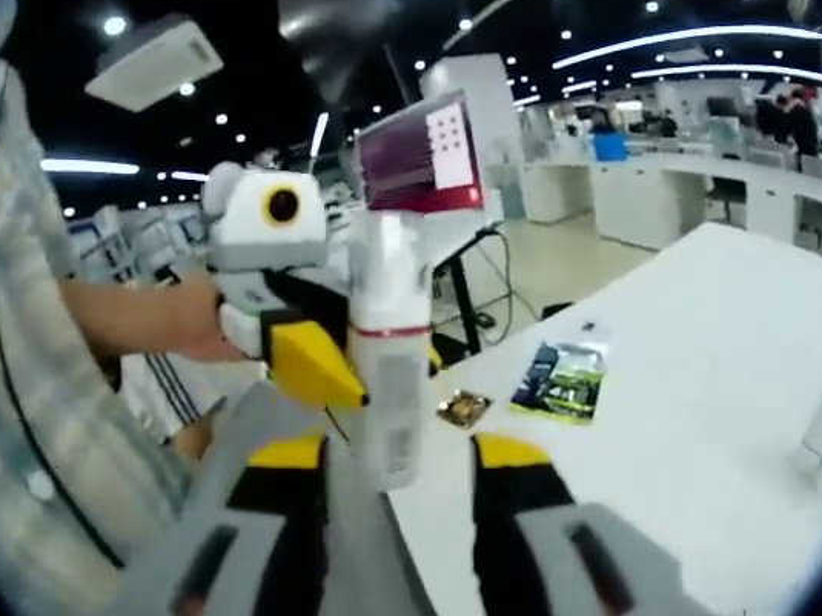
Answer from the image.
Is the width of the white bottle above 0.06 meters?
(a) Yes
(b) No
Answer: b
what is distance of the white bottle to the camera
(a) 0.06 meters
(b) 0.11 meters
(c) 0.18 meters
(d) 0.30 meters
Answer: b
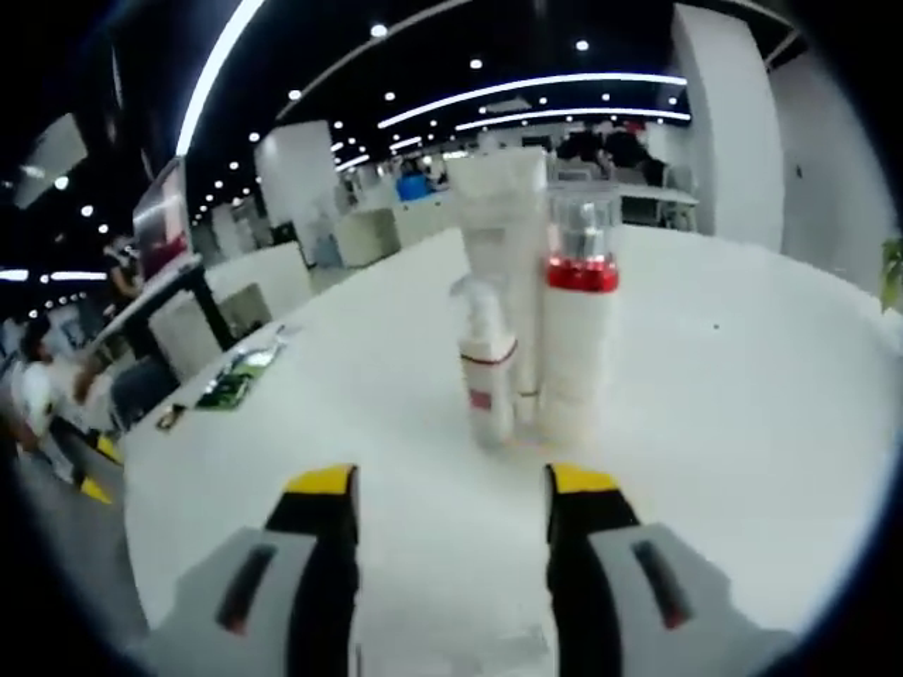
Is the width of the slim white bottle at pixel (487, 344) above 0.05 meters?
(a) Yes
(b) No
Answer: b
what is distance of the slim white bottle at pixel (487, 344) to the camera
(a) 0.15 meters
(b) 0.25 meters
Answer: a
